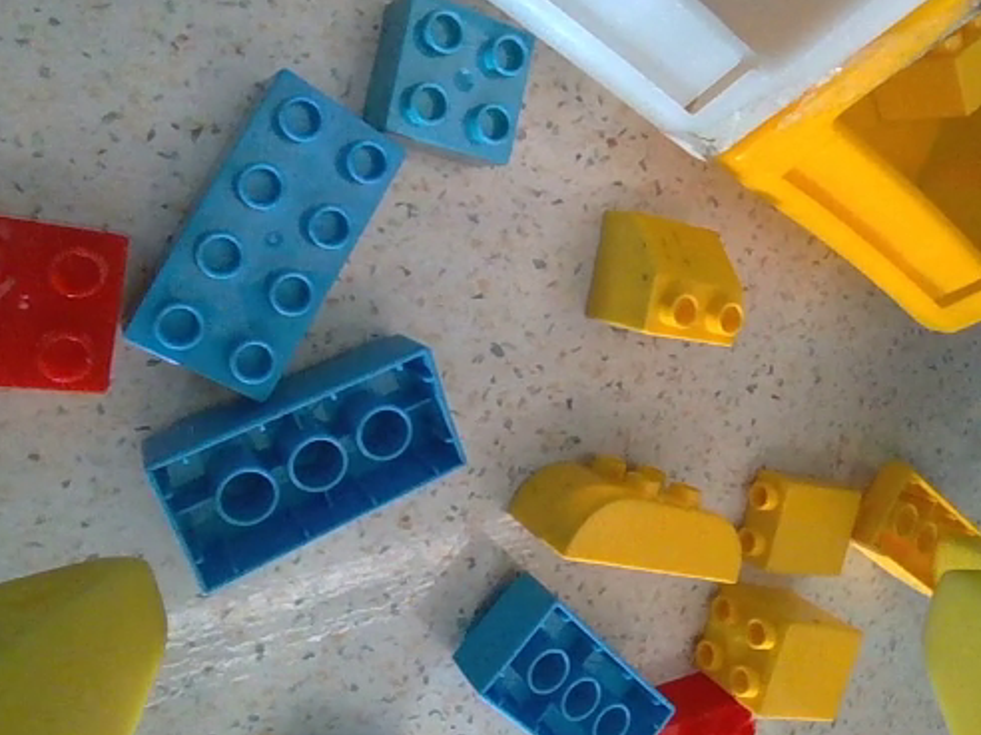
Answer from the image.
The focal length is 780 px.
Seen by the camera, which item is not farther right, the blue brick at (254, 263) or the yellow brick at (784, 656)?
Answer: the blue brick
If paint floods the photo upward from the bottom, does the blue brick at (254, 263) stay clear of it longer than the yellow brick at (784, 656)?
Answer: yes
Which way does the blue brick at (254, 263) travel if it's shoved outward, away from the photo's middle, right or left?
Answer: left
Suppose something hits the yellow brick at (784, 656) on the side next to the blue lego at (533, 660). Does the yellow brick at (784, 656) move right or left in the image?
Answer: right
To stretch a string straight from the camera to one object, which needs the longer string, the blue brick at (254, 263) or the yellow brick at (784, 656)?
Answer: the yellow brick
Suppose we store range-from-camera for the yellow brick at (784, 656) and the blue brick at (254, 263). Which gets the maximum of the two ranges, the yellow brick at (784, 656) or the blue brick at (254, 263)?
Answer: the yellow brick
